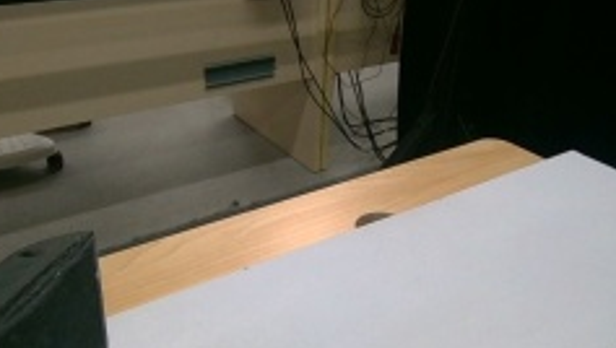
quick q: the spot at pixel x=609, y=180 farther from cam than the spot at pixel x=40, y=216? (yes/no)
no
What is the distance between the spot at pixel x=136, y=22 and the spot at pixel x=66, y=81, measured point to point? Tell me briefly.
About 212 millimetres, straight-line.
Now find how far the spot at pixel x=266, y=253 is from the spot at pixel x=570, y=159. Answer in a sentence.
They're about 342 millimetres apart.
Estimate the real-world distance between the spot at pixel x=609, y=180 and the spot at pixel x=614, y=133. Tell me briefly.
Straight line: 739 millimetres.
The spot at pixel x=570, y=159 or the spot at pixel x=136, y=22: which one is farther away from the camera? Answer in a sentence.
It's the spot at pixel x=136, y=22.
